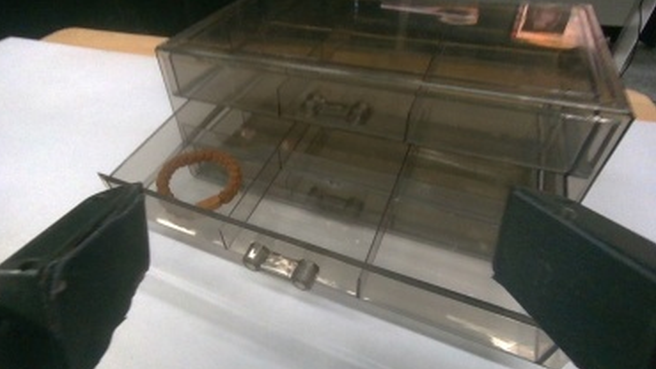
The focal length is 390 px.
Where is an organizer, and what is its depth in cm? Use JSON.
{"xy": [387, 105], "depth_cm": 18.9}
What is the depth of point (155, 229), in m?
0.261
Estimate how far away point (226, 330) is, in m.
0.204
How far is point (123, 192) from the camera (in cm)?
8.0
